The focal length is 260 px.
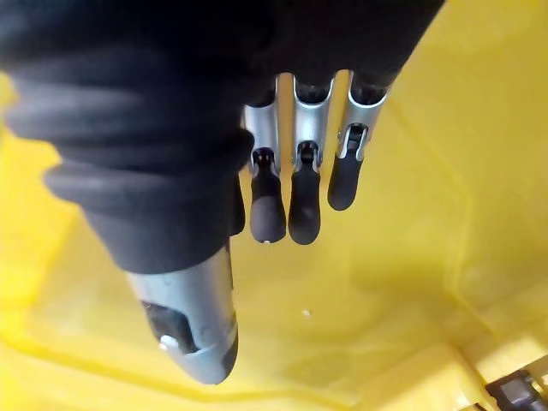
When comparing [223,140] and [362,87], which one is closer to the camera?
[223,140]

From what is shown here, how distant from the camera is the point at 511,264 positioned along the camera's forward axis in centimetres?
15.2

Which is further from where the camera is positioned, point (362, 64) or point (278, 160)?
point (278, 160)

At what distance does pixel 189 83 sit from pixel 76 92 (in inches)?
0.68

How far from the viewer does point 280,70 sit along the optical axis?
2.34 inches

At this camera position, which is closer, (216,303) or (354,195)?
(216,303)

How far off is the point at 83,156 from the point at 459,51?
5.59 inches

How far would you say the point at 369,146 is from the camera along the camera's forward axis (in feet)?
0.40

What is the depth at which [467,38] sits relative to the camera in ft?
0.35

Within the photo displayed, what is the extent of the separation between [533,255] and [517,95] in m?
0.10

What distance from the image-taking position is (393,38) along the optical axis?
0.06 meters

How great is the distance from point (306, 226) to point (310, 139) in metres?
0.04

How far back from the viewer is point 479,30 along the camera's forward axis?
0.10m

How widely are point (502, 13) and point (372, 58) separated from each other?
0.305ft

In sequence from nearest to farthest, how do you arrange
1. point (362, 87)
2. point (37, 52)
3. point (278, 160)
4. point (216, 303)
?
point (37, 52)
point (216, 303)
point (362, 87)
point (278, 160)

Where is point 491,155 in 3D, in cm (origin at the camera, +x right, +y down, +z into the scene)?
(11.2, -2.9, 12.8)

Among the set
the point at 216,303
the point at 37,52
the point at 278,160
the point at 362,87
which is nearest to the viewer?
the point at 37,52

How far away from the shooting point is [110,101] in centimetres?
3.9

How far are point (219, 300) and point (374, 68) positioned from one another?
0.240 ft

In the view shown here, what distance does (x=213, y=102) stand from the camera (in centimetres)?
4.4

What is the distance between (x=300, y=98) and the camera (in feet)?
0.33

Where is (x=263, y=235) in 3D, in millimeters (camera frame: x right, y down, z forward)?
(-1, 9, 104)

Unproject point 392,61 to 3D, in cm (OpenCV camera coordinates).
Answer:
(3.2, -3.9, 6.5)
